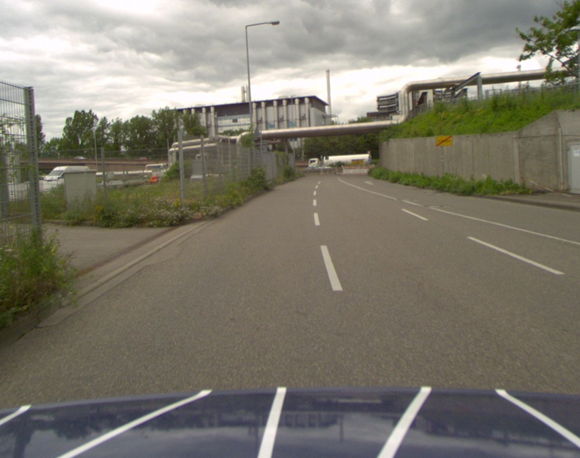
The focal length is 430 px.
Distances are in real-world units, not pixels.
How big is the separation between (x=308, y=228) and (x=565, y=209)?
331 inches

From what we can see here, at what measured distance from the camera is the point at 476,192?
62.7 feet

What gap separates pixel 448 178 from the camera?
906 inches

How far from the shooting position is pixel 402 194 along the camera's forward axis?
67.1ft

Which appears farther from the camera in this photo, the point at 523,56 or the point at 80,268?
the point at 523,56

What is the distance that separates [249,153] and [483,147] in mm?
12294

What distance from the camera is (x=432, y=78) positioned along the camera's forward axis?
143 ft

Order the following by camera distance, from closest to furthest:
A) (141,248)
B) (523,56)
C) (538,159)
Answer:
(141,248) → (538,159) → (523,56)

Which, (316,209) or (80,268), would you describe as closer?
(80,268)

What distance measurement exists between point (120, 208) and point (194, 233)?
3.09 meters

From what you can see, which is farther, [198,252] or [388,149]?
[388,149]

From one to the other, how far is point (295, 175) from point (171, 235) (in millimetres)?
31658

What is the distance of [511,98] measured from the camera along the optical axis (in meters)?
22.7

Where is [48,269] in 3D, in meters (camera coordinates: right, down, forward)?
(-2.71, 0.43, 4.82)

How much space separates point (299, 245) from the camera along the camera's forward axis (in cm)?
870

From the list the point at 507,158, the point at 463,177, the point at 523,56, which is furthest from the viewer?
the point at 523,56

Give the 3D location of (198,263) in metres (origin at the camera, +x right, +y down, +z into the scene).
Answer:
(-1.66, 0.59, 7.78)

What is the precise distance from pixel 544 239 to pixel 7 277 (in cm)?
890

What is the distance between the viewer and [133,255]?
853 centimetres

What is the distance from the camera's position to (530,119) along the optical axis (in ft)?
61.6

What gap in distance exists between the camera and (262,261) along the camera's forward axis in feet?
25.5

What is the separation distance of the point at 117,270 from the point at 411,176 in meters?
24.6

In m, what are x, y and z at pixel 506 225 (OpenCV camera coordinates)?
(5.20, -0.14, 10.51)
